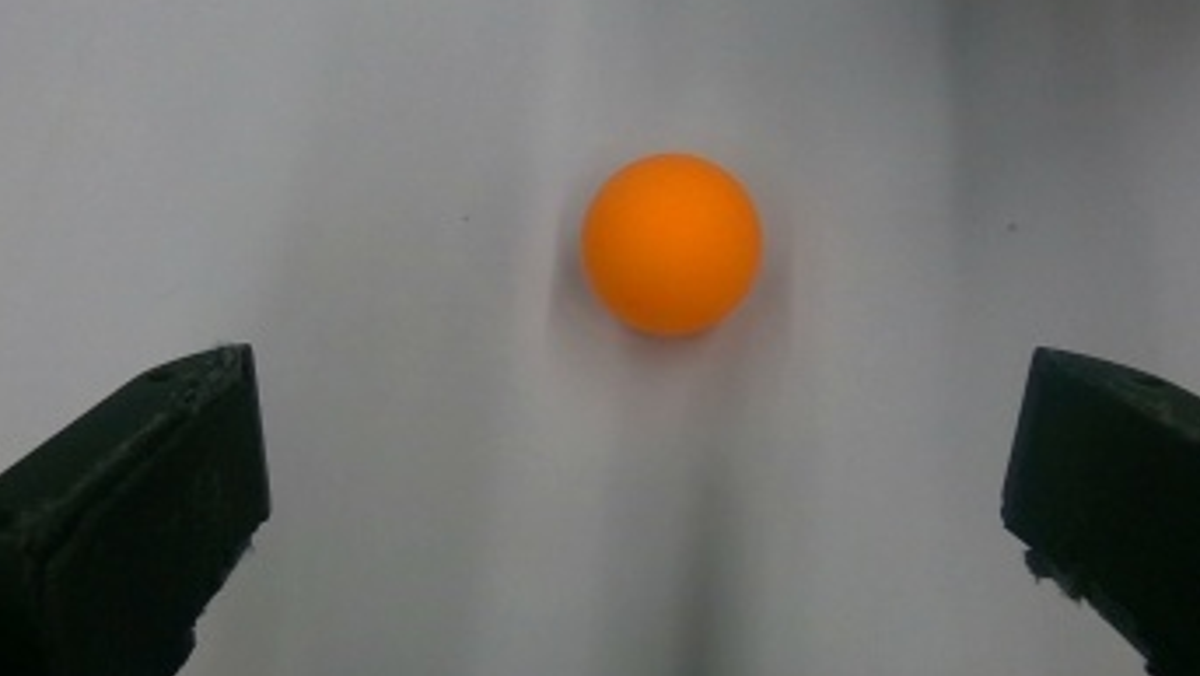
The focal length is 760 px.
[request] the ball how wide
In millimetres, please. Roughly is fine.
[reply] 38
